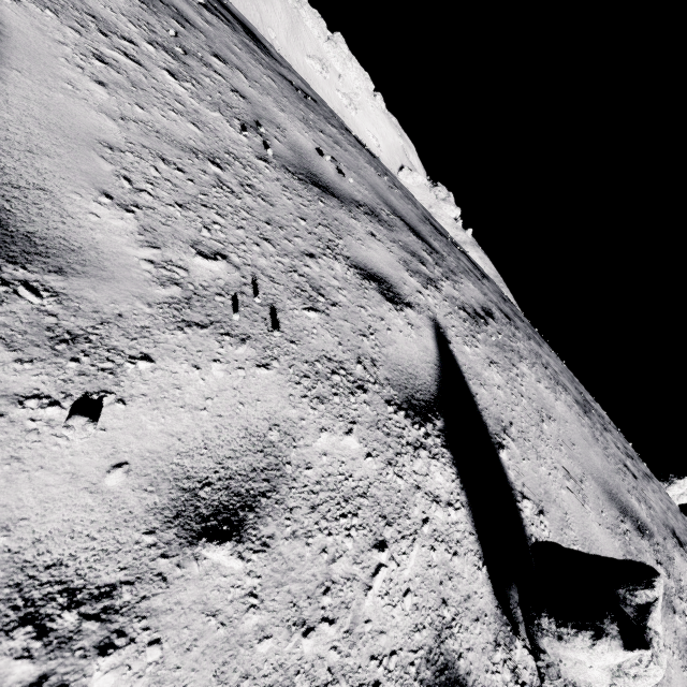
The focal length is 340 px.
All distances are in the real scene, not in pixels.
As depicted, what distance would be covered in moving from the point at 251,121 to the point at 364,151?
341cm

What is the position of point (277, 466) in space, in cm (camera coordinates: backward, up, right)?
(-128, -46, -25)

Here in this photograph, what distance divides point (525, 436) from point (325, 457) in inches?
91.9

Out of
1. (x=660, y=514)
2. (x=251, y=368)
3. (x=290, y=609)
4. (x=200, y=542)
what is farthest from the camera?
(x=660, y=514)

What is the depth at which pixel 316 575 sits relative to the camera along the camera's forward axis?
1188 millimetres

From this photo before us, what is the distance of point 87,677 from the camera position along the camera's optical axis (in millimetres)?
775

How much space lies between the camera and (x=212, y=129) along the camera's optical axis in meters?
2.33

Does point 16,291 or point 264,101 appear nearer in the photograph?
point 16,291

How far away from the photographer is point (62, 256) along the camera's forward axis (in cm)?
118

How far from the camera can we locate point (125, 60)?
2.09m

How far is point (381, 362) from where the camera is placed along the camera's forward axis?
6.95ft

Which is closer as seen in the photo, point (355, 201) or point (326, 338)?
point (326, 338)

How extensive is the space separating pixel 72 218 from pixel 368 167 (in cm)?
434

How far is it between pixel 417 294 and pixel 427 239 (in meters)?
1.77

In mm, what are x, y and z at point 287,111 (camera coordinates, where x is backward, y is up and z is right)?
(-3654, 2472, -600)

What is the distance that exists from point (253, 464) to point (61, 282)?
2.88 feet

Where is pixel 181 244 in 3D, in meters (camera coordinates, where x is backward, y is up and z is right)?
(-1.55, 0.45, -0.73)

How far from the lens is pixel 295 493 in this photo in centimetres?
128

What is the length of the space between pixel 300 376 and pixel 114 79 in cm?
197

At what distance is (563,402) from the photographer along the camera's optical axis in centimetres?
464

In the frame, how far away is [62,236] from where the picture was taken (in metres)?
1.21

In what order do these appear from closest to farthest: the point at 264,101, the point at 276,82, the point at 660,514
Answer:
the point at 264,101
the point at 276,82
the point at 660,514

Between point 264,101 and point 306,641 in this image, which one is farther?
point 264,101
